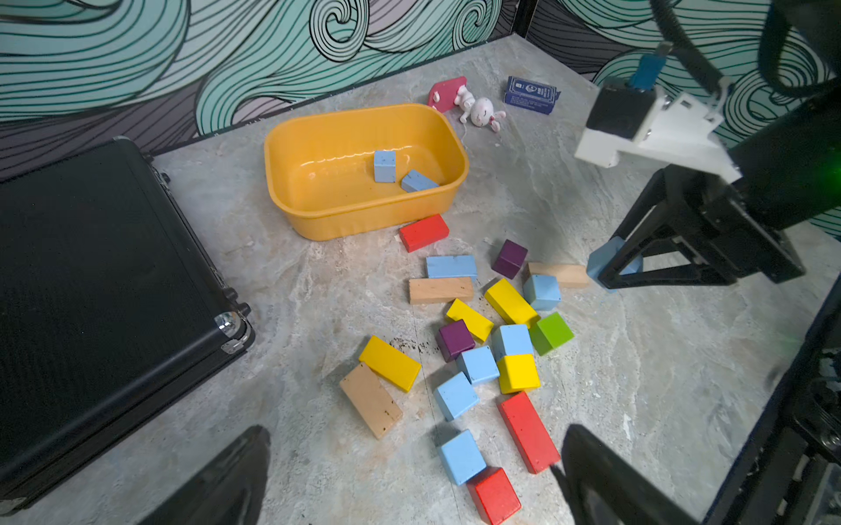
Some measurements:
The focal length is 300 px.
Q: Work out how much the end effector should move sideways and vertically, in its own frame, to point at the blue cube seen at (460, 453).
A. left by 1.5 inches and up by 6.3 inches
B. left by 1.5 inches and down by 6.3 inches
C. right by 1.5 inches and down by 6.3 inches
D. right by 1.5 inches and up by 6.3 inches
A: C
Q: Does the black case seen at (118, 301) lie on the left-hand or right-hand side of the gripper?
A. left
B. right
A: A
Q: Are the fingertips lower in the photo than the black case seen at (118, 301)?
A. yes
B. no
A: A
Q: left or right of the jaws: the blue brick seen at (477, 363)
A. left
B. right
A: B
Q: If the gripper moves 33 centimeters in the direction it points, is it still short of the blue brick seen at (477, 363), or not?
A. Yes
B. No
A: B
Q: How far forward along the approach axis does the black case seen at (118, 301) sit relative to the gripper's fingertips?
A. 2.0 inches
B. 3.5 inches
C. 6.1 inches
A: C
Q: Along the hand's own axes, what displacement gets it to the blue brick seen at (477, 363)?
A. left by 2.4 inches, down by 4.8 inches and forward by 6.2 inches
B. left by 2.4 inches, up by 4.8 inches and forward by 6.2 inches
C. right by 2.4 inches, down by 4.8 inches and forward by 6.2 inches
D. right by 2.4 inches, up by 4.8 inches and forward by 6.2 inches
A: C
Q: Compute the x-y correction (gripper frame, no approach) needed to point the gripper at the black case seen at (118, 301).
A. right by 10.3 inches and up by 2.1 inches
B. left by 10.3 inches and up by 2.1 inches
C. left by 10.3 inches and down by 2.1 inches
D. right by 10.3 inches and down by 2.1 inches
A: C
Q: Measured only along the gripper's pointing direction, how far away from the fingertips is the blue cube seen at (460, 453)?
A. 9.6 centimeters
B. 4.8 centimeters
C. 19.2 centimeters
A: A
